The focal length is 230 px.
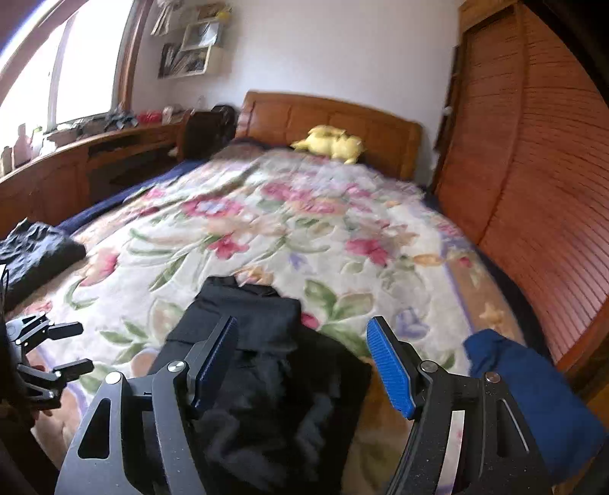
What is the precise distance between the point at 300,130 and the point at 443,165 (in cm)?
102.4

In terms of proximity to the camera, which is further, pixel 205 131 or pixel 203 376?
pixel 205 131

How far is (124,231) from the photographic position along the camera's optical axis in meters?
0.551

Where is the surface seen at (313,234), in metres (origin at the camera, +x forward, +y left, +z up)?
(0.680, -0.028, 0.072)

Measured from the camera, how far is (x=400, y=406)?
65 mm

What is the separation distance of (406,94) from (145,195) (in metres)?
1.798

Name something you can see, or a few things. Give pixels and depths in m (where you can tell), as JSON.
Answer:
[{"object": "floral blanket", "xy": [267, 229], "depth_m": 0.674}, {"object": "blue cloth", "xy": [533, 388]}]

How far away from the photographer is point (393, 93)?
135.4 cm

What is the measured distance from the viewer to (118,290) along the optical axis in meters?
0.378

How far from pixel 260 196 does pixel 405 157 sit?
3.979 ft

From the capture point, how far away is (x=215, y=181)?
0.981 meters

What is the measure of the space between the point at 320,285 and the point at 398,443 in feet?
1.131

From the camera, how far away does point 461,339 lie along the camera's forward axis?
391 millimetres

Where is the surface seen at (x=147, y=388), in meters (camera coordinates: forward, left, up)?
(0.060, 0.054, -0.045)

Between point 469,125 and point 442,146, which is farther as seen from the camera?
point 442,146

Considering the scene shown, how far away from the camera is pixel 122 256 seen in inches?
18.31

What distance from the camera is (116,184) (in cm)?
108.2

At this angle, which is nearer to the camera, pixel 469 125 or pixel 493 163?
pixel 493 163
